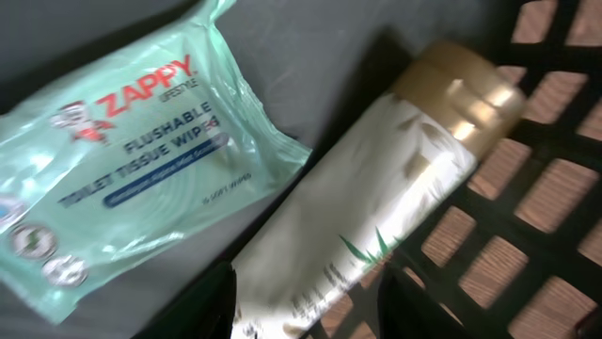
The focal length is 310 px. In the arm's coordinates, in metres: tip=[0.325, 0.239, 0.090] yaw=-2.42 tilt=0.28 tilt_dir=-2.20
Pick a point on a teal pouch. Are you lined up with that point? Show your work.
Teal pouch: at (145, 149)
Where the gripper would land: (263, 184)
Error right in the image ≈ -0.047 m
Error up in the image ≈ 0.030 m
Image right, in the arm's axes = (cos(yaw), sin(yaw)) = (cos(-2.42), sin(-2.42)) = (-0.751, -0.661)
Image up, in the arm's axes = (-sin(yaw), cos(yaw)) = (0.661, -0.751)
Move = error right · image right + error up · image up = -0.047 · (-0.751, -0.661) + 0.030 · (0.661, -0.751) = (0.055, 0.009) m
New position = tip + move = (0.325, 0.239) + (0.055, 0.009) = (0.380, 0.248) m
Length of the move = √(0.055² + 0.009²) = 0.056 m
Lined up (within 0.02 m)? 0.056 ≥ 0.02, so no
